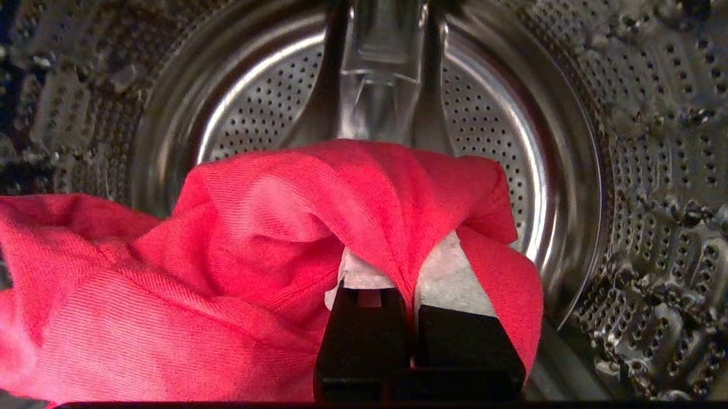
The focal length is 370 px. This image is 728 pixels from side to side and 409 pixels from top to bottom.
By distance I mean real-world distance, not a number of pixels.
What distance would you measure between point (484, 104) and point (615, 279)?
239mm

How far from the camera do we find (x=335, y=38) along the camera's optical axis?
0.445 meters

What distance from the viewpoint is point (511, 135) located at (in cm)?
44.9

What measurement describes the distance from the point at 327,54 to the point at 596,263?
392 mm

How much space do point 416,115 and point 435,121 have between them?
0.089 feet

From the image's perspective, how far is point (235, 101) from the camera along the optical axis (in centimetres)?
46.0

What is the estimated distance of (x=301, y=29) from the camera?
438 mm

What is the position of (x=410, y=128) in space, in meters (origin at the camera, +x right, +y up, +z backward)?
(0.056, 0.095, -0.447)

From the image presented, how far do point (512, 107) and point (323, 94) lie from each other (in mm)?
229

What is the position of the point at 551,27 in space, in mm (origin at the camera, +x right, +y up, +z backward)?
(182, 175, -357)

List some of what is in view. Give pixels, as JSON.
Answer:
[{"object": "red cloth", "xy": [228, 267]}]

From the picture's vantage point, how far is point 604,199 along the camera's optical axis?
0.392 m

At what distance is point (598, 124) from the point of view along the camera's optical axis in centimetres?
37.6

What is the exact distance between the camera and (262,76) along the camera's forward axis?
0.456 m

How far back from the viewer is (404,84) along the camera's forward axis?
1.446 feet
